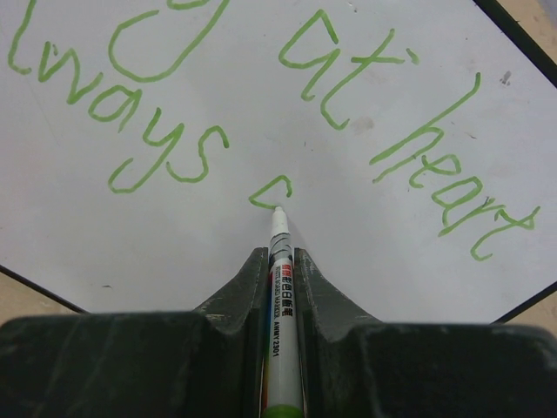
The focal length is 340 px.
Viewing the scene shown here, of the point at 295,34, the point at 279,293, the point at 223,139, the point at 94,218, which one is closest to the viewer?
the point at 279,293

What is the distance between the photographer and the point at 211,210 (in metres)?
0.183

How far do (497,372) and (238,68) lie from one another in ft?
0.502

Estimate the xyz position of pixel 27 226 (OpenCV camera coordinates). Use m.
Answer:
(-0.146, 0.007, 0.192)

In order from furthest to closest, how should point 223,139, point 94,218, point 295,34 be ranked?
1. point 94,218
2. point 223,139
3. point 295,34

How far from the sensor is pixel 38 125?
0.558 feet

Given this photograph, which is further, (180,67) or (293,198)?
(293,198)

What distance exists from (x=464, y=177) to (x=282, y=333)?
126mm

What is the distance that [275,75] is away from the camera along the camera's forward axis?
154mm

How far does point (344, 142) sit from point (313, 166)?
0.062ft

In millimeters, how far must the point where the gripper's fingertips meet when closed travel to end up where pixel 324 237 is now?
44

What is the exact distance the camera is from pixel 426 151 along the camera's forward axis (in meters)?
0.165

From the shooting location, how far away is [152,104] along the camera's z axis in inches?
6.42

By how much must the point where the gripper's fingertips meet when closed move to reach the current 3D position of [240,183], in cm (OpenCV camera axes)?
(-2.2, -3.4, 2.7)

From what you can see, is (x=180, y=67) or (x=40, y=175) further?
(x=40, y=175)

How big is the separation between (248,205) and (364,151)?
65mm

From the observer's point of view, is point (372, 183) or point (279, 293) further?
point (372, 183)

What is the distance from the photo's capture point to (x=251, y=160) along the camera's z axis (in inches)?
6.75

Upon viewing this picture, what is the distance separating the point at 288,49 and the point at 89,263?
16.2cm

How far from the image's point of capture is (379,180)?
0.565ft

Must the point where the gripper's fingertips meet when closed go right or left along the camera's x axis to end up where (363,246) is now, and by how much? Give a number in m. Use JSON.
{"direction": "right", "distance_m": 0.044}

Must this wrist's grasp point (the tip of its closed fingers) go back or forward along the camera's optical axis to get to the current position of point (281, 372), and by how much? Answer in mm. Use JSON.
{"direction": "back", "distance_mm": 62}

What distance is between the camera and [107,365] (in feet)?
0.101

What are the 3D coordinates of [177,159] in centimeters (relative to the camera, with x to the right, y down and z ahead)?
(-5.4, -2.8, 17.3)

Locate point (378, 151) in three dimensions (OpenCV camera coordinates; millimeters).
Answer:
(45, -31, 166)

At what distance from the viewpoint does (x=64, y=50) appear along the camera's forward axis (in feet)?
0.513

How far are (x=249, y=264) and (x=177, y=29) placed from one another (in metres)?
0.109
